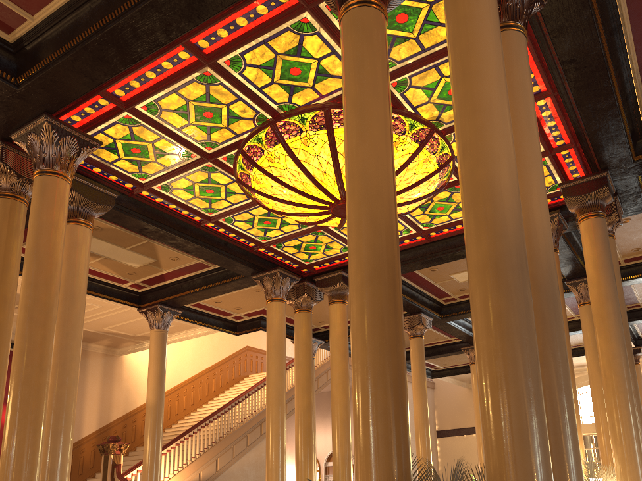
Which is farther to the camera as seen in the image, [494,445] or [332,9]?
[332,9]

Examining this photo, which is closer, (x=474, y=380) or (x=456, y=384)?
(x=474, y=380)

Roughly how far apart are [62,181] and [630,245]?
9.68 meters

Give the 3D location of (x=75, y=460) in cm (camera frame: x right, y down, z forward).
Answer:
(-651, 588, 1518)

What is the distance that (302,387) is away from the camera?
10.5 metres

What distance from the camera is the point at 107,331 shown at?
15523 millimetres

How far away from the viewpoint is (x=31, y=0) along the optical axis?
5656 mm

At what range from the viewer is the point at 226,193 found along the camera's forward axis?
870cm

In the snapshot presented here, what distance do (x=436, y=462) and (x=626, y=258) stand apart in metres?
16.4

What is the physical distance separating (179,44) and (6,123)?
7.21 feet

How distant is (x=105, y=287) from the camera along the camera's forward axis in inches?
469

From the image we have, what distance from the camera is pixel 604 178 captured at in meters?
7.63

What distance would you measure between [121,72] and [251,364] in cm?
1706

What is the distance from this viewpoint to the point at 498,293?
3084 millimetres

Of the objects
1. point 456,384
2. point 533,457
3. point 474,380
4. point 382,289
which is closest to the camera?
point 533,457

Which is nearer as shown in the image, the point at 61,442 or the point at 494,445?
the point at 494,445

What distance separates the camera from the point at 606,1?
216 inches

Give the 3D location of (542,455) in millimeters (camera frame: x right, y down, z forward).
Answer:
(1151, 1090, 2727)

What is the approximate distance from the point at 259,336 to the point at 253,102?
16859 millimetres

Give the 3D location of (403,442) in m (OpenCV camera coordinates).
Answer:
(0.50, 1.19, 3.23)

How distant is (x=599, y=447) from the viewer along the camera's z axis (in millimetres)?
10205

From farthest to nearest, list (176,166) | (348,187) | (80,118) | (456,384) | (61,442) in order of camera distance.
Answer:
(456,384), (176,166), (80,118), (61,442), (348,187)

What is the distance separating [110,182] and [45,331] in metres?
2.96
